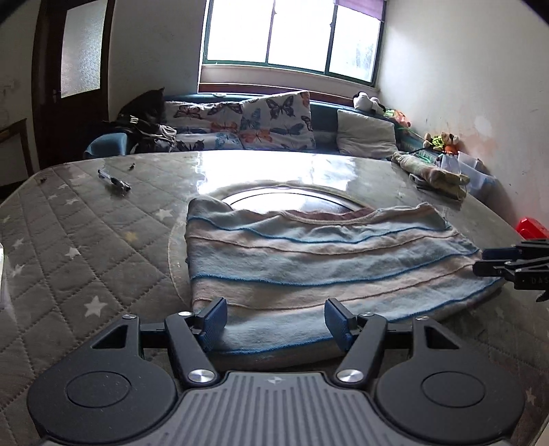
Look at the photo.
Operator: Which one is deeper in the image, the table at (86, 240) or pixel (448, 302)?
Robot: the table at (86, 240)
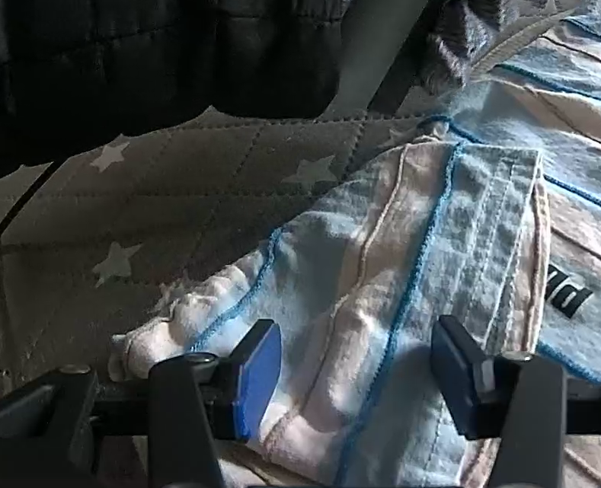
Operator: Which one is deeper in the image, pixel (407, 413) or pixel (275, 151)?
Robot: pixel (275, 151)
